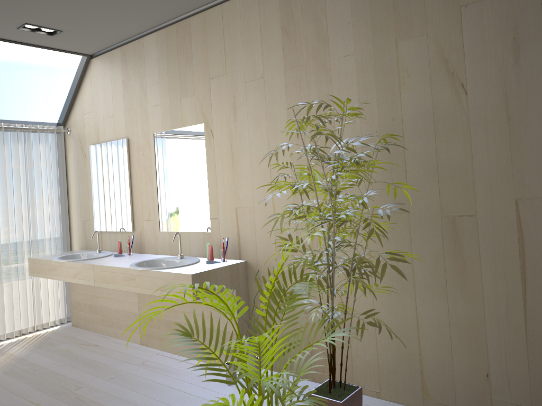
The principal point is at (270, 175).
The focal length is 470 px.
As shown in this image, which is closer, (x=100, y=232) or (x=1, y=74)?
(x=100, y=232)

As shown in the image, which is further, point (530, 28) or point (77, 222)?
point (77, 222)

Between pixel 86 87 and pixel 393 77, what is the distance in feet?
11.1

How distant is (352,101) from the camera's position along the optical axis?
2863mm

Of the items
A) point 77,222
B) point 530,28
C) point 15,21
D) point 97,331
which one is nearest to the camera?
point 530,28

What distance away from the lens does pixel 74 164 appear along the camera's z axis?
16.4ft

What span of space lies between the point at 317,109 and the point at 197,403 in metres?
1.96

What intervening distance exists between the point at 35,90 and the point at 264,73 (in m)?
12.9

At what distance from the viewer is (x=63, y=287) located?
16.1ft

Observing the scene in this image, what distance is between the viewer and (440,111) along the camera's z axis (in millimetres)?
2527

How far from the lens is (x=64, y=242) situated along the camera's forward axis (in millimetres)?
4966

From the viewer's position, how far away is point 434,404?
102 inches

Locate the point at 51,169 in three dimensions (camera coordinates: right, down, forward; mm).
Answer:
(-2285, -52, 4869)

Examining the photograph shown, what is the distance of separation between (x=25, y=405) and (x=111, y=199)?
1.96 m

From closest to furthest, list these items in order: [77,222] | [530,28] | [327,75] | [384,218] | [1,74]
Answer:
1. [530,28]
2. [384,218]
3. [327,75]
4. [77,222]
5. [1,74]

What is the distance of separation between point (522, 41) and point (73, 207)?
446 cm

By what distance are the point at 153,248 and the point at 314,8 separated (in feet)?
8.09

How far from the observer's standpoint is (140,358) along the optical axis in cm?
376

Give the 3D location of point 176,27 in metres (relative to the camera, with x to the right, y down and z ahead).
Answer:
(-0.79, -1.22, 3.89)

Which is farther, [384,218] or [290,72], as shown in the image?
[290,72]

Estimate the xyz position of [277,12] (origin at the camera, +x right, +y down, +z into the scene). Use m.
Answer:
(0.05, -1.12, 3.22)

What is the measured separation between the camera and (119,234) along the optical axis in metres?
4.51

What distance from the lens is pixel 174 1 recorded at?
3535mm
